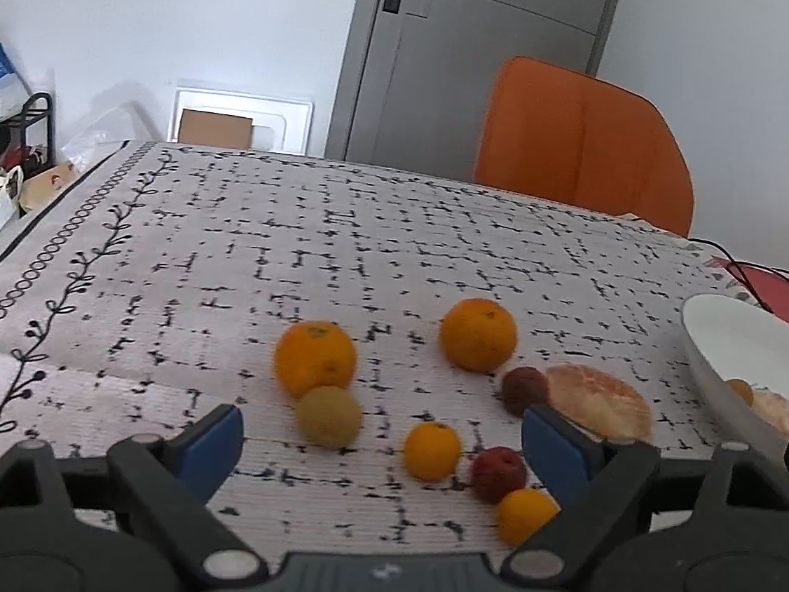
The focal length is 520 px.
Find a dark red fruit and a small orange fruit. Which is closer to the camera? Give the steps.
Dark red fruit: pixel (524, 388), depth: about 25.2 cm
Small orange fruit: pixel (314, 353), depth: about 22.4 cm
Compare the depths: 22.4 < 25.2
Answer: small orange fruit
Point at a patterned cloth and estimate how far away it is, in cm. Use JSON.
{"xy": [139, 305], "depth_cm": 25.4}
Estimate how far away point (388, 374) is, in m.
0.267
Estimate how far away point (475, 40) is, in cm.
157.7
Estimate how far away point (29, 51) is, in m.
1.361
